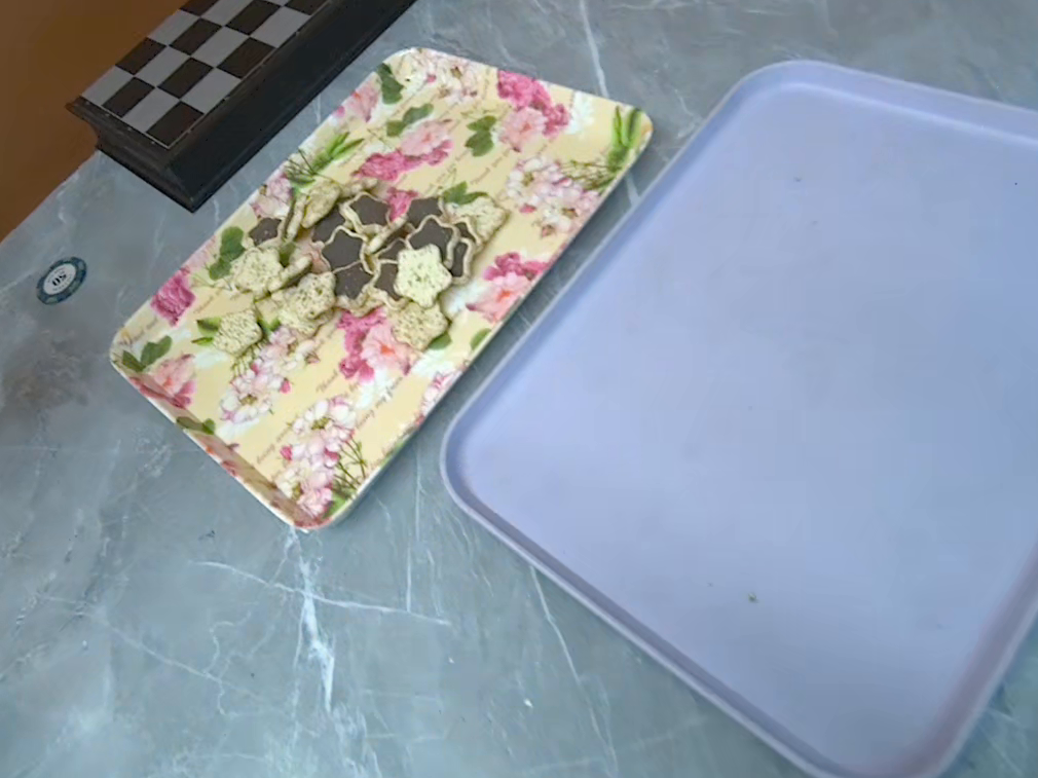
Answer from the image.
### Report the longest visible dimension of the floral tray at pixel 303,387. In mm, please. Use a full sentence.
Lengthwise, the floral tray at pixel 303,387 comes in at around 296 millimeters.

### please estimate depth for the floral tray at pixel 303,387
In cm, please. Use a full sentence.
Looking through the camera, the floral tray at pixel 303,387 is about 38.6 centimeters away.

